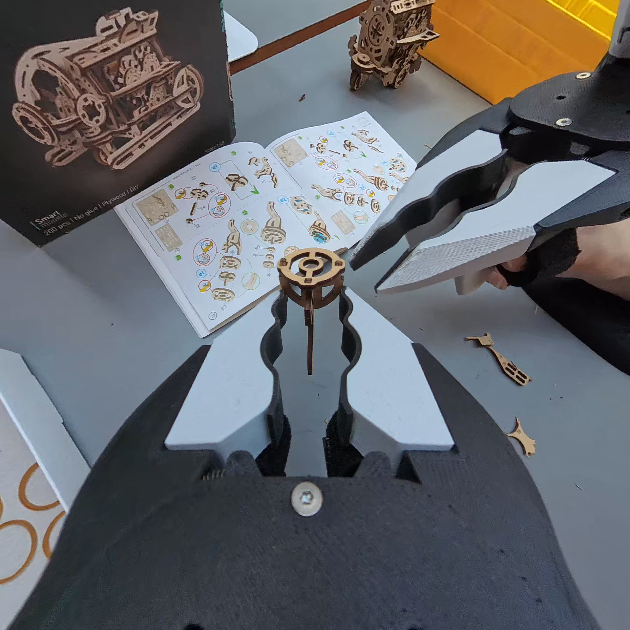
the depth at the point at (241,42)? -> 32.4 cm
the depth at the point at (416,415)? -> 6.9 cm
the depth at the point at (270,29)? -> 35.0 cm
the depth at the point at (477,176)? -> 13.4 cm
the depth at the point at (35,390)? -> 16.5 cm
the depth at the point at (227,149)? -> 24.4 cm
